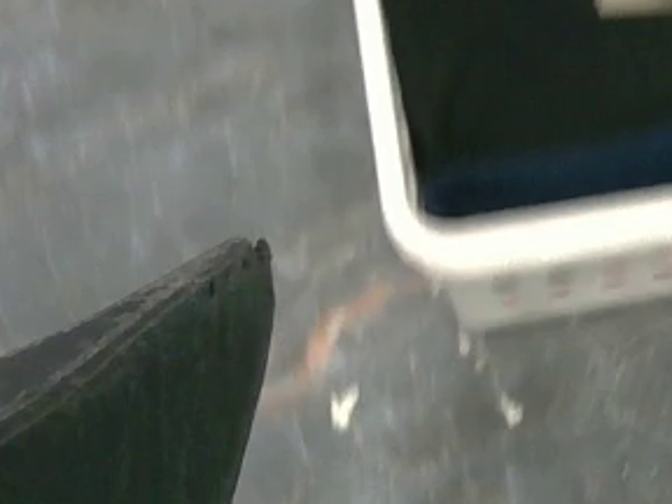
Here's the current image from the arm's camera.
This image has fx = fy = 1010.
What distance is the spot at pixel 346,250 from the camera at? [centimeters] 31.9 cm.
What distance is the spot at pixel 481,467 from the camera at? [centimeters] 28.5 cm.
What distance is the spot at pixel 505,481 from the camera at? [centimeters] 28.2 cm.
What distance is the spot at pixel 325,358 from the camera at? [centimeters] 30.7 cm.
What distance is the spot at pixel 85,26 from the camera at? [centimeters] 37.3 cm.
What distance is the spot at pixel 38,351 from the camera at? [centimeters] 11.2 cm.
